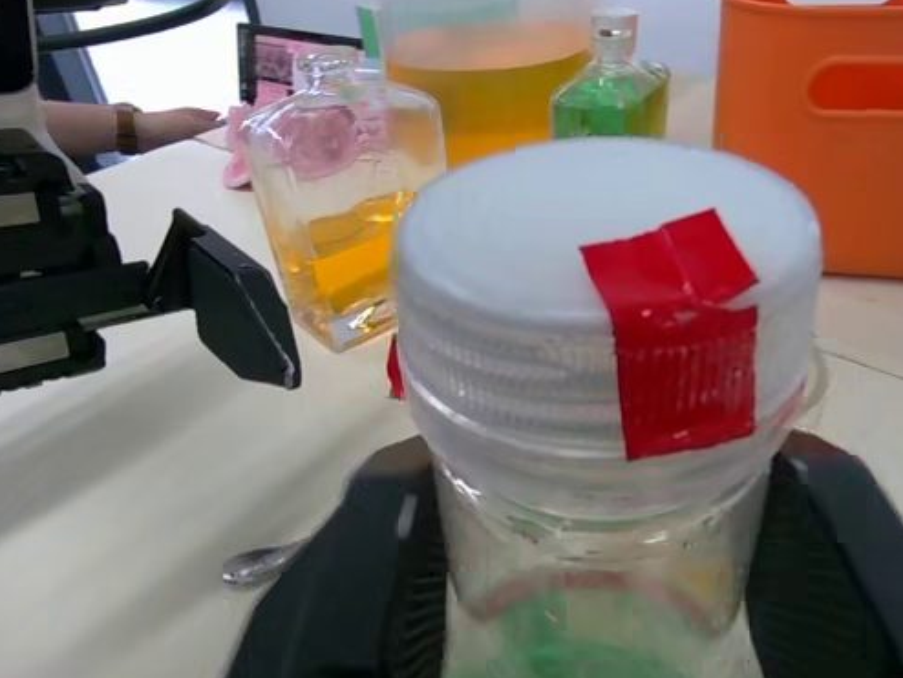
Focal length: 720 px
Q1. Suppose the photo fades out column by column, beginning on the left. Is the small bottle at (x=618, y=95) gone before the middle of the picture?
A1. No

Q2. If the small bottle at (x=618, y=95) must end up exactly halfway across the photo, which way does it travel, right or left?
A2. Left

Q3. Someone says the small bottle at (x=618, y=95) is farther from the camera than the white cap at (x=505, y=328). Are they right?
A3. Yes

